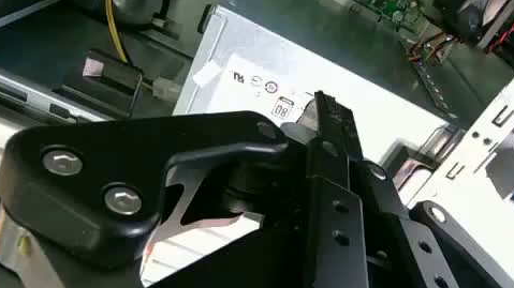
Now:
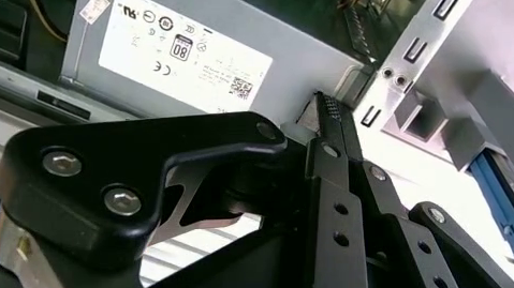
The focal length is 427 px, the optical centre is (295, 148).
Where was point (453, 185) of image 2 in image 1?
[492, 209]
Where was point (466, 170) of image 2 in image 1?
[510, 199]
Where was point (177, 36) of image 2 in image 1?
[280, 98]
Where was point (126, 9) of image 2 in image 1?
[235, 74]
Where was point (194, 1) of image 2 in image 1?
[300, 68]
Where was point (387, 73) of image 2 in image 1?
[475, 134]
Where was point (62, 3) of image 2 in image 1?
[134, 45]
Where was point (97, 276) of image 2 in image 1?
on the gripper
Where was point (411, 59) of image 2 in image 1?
[498, 123]
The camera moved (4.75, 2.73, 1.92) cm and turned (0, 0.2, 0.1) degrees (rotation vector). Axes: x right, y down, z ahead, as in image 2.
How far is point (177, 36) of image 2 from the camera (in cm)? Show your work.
Same point in image 1: (280, 98)
Lens distortion: small
With the camera's turn undone = (280, 98) rotated by (0, -0.2, -0.1) degrees = (278, 98)
Parallax in x = 278 − 177 = 101 px
Pixels from centre = 278 − 295 = -17 px
Depth = (focal length × move right − pixels from centre × move ahead) / parallax = (427 × 4.75 − (-17) × 1.92) / 101 = (2028.25 − (-32.64)) / 101 = 2060.89 / 101 = 20.4 cm
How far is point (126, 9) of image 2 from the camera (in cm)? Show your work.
Same point in image 1: (235, 74)
Lens distortion: small
With the camera's turn undone = (235, 74) rotated by (0, -0.2, -0.1) degrees = (233, 74)
Parallax in x = 233 − 126 = 107 px
Pixels from centre = 233 − 295 = -62 px
Depth = (focal length × move right − pixels from centre × move ahead) / parallax = (427 × 4.75 − (-62) × 1.92) / 107 = (2028.25 − (-119.04)) / 107 = 2147.29 / 107 = 20.1 cm
